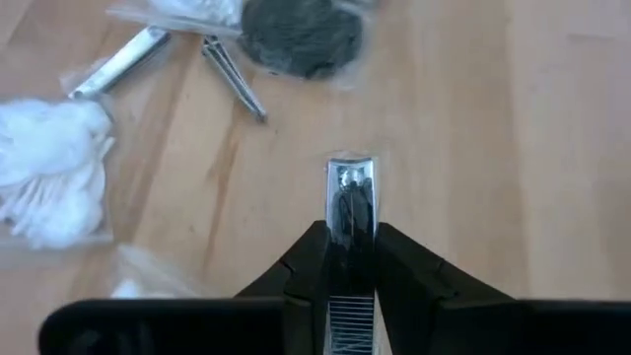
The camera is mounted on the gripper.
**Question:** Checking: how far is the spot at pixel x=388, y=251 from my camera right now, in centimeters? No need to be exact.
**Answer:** about 8 cm

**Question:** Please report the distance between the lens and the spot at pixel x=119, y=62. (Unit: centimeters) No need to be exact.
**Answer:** about 22 cm

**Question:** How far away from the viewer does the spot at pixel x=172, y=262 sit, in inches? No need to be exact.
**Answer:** about 7 in

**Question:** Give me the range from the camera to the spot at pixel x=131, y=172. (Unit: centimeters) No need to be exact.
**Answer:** about 20 cm

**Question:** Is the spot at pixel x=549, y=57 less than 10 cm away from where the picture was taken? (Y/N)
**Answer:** N

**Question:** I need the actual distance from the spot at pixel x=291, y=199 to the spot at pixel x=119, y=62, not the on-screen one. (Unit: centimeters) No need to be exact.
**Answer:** about 16 cm

